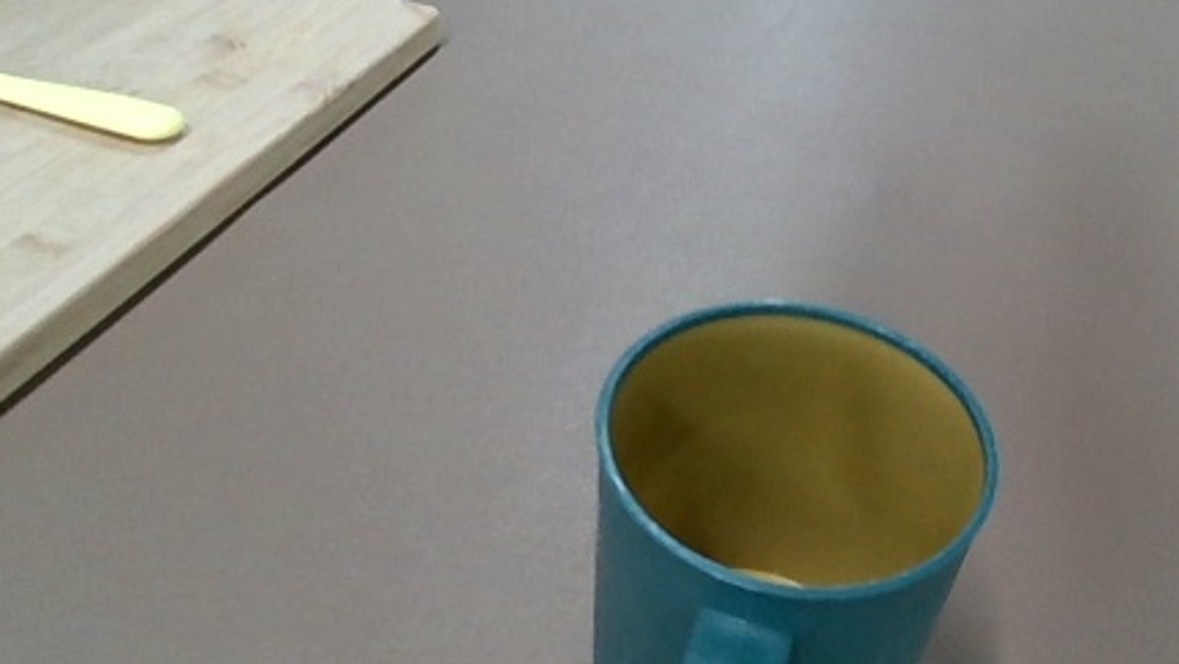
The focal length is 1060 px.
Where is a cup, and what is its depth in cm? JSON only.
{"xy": [796, 463], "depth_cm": 26.0}
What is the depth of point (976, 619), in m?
0.299
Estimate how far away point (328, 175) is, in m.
0.425
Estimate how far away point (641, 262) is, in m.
0.410
